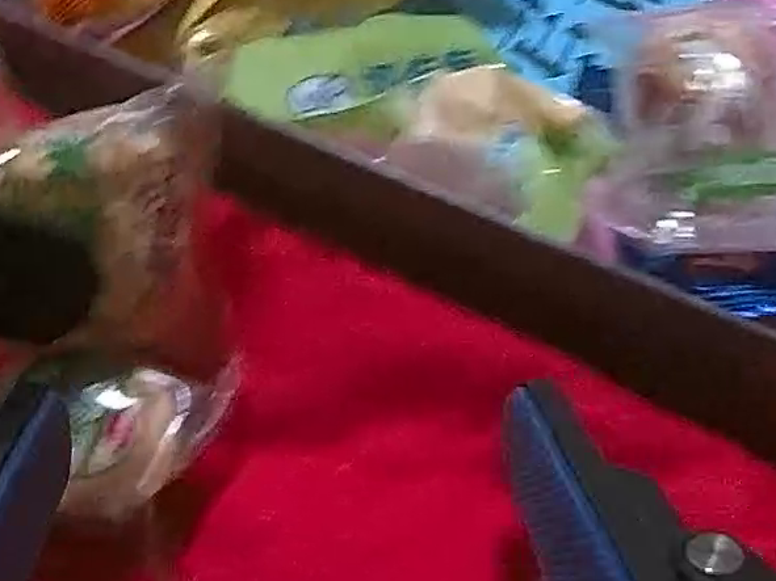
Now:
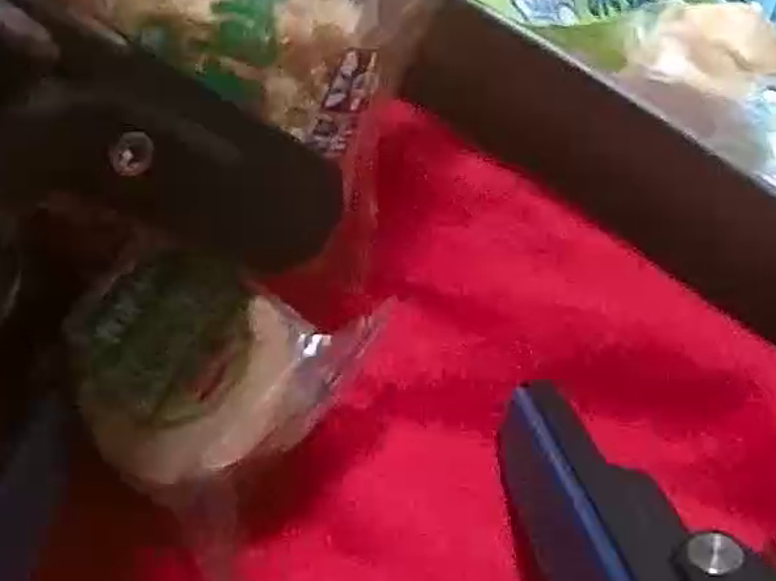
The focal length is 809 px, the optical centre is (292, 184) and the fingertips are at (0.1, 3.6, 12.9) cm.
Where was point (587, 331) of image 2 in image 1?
[390, 357]
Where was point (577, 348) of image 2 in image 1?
[385, 371]
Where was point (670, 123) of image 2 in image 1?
[408, 182]
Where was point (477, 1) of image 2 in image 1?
[245, 110]
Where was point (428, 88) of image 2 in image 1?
[242, 183]
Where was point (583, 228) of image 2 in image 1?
[372, 275]
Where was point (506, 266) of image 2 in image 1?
[317, 315]
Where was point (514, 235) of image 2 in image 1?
[318, 289]
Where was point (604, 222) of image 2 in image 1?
[394, 267]
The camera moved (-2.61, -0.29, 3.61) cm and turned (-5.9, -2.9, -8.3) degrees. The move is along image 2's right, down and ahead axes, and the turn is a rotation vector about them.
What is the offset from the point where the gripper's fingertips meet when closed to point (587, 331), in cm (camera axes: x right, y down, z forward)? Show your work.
Same point in image 1: (390, 357)
Lens distortion: too large to triangulate
Depth by eye: about 12.0 cm
Right of the camera: about 4.7 cm
Down from the camera: about 2.3 cm
From the fingertips = (right, down, depth) - fingertips = (4.7, 2.3, 12.0) - (0.1, 3.6, 12.9) = (4.6, -1.3, -0.9) cm
Between the fingers? maybe
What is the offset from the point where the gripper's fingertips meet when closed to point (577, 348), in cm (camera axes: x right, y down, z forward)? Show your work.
Same point in image 1: (385, 371)
Lens distortion: too large to triangulate
Depth by eye: about 12.0 cm
Right of the camera: about 4.5 cm
Down from the camera: about 2.6 cm
From the fingertips = (right, down, depth) - fingertips = (4.5, 2.6, 12.0) - (0.1, 3.6, 12.9) = (4.4, -1.0, -0.9) cm
Between the fingers? maybe
